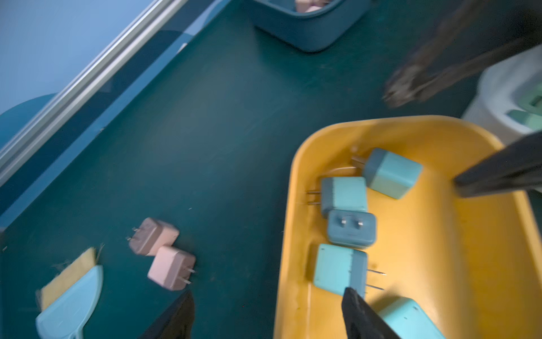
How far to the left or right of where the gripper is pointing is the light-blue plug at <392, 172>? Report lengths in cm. 12 centimeters to the right
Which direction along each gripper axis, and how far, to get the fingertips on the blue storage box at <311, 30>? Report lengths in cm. 6 centimeters to the right, 15 centimeters up and 28 centimeters forward
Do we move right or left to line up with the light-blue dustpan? left
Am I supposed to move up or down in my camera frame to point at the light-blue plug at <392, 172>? up
